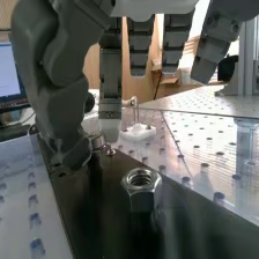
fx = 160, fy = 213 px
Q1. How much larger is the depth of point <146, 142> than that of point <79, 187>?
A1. About 7.8 cm further away.

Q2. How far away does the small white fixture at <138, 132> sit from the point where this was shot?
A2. Around 21.7 cm.

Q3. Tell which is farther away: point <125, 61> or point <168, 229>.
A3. Point <125, 61> is more distant.

